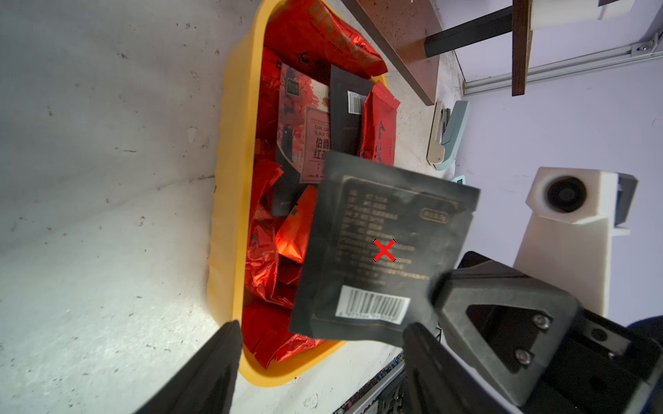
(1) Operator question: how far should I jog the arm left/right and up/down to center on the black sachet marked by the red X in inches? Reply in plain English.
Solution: Needs 1.1 in to the right and 0.7 in up to point at the black sachet marked by the red X.
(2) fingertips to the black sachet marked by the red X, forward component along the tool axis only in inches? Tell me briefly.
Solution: 1.1 in more.
